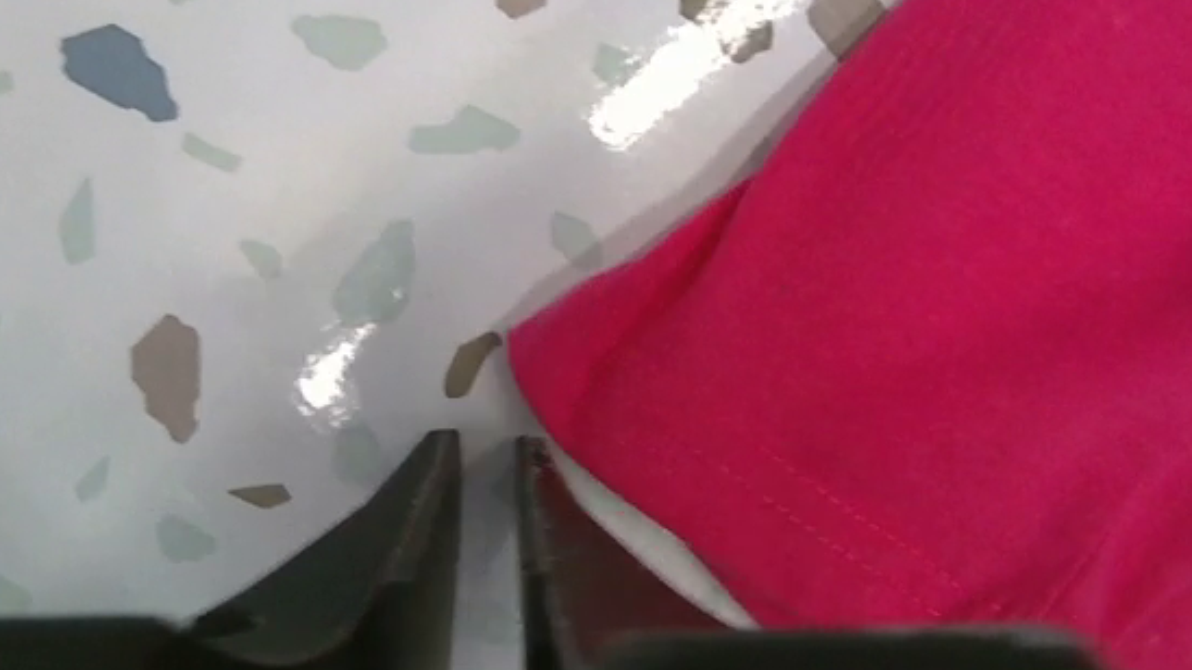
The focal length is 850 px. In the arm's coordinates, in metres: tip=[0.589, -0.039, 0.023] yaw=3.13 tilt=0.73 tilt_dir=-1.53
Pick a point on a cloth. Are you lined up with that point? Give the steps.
Cloth: pixel (903, 379)
Spot straight below the gripper: (489, 442)
Error right in the picture ~ 0.072 m
Error up in the picture ~ 0.013 m
Picture right, in the arm's axes = (cos(yaw), sin(yaw)) = (cos(3.13), sin(3.13)) = (-1.000, 0.012)
Picture up, in the arm's axes = (-sin(yaw), cos(yaw)) = (-0.012, -1.000)
Move = error right * picture right + error up * picture up = 0.072 * (-1.000, 0.012) + 0.013 * (-0.012, -1.000) = (-0.072, -0.012) m
Target = tip + move = (0.589, -0.039) + (-0.072, -0.012) = (0.517, -0.051) m
Length of the move = sqrt((-0.072)**2 + (-0.012)**2) = 0.073 m
Lined up (within 0.02 m)? 0.073 >= 0.02, so no
